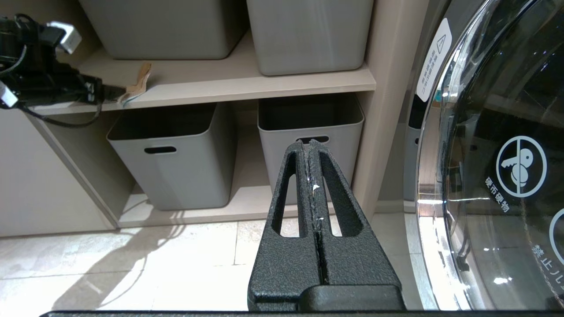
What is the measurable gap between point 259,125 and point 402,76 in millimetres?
335

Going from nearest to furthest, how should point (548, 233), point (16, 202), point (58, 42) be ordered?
point (548, 233), point (58, 42), point (16, 202)

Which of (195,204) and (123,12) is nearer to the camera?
(123,12)

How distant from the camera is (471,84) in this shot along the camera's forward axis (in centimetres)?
30.7

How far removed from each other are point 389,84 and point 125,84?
1.866 feet

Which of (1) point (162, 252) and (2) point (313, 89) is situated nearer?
(2) point (313, 89)

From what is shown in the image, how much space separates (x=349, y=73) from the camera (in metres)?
0.616

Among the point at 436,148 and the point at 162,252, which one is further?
the point at 162,252

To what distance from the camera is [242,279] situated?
75.0cm

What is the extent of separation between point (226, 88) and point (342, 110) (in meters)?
0.411

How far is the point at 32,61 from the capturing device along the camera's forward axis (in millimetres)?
418

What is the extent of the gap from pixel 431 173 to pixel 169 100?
1.653ft

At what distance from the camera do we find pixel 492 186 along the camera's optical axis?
0.890 ft

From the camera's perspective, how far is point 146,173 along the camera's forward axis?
748 mm

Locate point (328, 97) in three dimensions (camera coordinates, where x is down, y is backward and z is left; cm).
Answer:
(-21.6, -100.6, -15.9)

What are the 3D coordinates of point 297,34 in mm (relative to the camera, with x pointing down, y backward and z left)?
(-245, -558, -28)

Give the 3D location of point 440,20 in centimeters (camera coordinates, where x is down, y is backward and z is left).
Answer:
(-16.9, -34.1, -19.2)

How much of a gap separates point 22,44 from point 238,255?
642mm

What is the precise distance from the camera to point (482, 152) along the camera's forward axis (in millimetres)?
286

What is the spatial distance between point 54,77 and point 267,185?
0.618 meters

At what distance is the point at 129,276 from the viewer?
30.36 inches

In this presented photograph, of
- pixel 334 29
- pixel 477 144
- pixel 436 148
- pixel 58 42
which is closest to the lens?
pixel 477 144

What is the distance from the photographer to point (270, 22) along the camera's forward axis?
1.769ft
